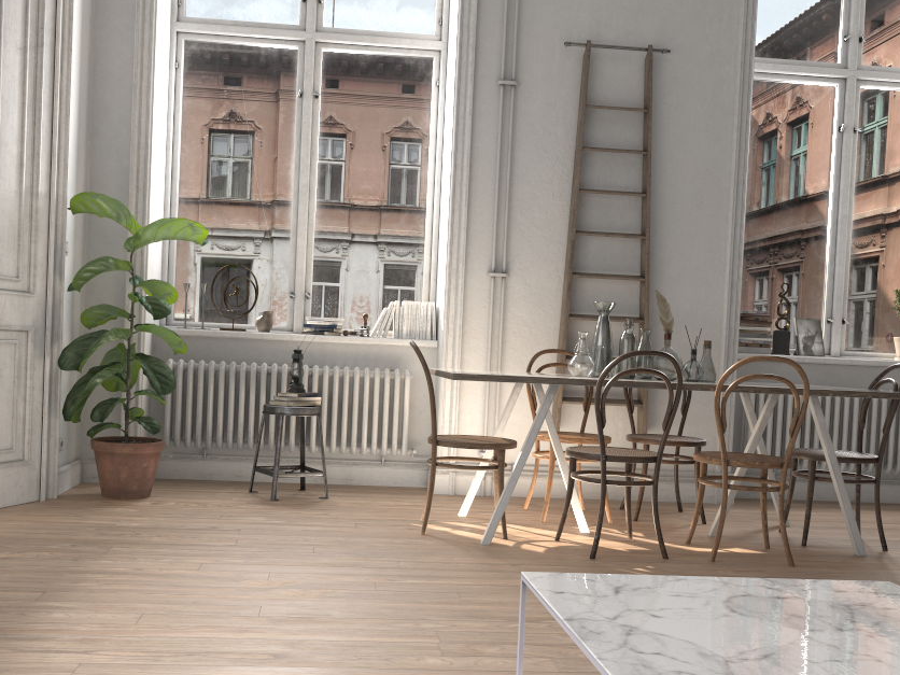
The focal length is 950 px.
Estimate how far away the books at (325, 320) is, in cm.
611.5
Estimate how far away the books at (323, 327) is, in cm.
610.7
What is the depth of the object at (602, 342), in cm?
491.9
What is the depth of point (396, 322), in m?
6.168
